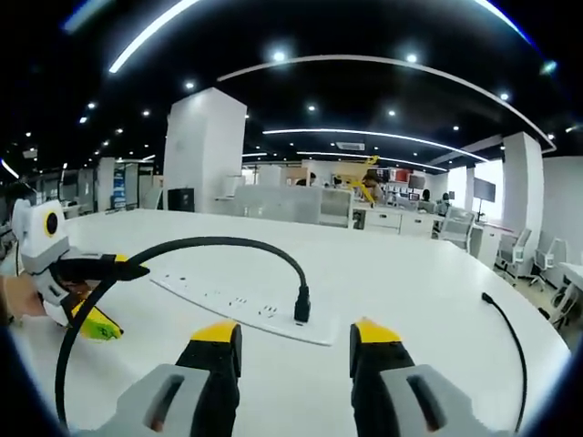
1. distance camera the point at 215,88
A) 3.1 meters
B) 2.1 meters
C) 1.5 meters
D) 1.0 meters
B)
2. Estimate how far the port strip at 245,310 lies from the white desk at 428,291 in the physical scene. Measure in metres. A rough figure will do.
0.3 meters
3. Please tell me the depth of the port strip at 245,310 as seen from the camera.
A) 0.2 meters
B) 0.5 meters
A)
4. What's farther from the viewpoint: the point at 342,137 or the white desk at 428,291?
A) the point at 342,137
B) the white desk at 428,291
A)
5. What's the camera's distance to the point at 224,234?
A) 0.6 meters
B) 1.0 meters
A)
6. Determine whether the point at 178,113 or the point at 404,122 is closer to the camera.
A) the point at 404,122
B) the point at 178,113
B)
